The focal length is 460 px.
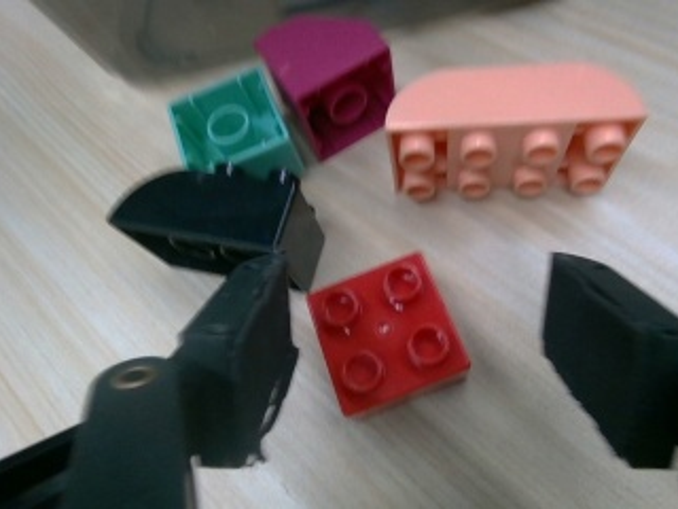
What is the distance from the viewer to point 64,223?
0.550 feet

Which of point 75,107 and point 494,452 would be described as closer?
point 494,452

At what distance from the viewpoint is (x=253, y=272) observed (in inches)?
3.45

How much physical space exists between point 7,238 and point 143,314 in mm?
65

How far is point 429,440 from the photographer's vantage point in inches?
4.57

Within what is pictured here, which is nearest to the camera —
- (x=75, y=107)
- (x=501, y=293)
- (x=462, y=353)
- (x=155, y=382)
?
(x=155, y=382)

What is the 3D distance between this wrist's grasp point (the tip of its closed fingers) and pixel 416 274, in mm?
3

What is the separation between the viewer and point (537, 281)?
126 millimetres

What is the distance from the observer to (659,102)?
14.0cm

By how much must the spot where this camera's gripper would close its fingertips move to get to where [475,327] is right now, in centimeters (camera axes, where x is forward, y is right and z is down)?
(1.3, 1.9, 1.4)

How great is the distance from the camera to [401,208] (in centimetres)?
14.3

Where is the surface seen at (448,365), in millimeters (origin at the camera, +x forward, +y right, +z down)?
(106, 26, 26)

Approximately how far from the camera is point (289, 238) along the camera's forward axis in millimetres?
117

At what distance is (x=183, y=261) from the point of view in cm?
14.1

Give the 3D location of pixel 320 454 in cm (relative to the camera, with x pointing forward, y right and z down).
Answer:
(12.0, -0.4, 5.2)

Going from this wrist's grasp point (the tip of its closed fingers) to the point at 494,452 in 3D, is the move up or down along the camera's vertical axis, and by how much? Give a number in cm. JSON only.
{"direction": "down", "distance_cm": 4.3}

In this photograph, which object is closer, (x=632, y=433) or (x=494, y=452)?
(x=632, y=433)

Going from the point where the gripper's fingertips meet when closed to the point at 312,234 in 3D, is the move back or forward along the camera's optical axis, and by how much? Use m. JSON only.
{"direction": "forward", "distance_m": 0.022}

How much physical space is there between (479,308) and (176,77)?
0.459ft

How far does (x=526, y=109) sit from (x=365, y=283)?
6.0 cm

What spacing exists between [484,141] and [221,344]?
0.083 m

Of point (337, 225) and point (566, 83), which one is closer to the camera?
point (566, 83)

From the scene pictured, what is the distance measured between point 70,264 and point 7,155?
6.2cm

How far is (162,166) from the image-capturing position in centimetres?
17.0

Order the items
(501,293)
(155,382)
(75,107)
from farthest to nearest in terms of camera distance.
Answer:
(75,107) → (501,293) → (155,382)

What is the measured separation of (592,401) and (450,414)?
4.8 cm

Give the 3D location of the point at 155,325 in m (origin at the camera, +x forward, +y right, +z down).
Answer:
(0.145, -0.055, 0.022)
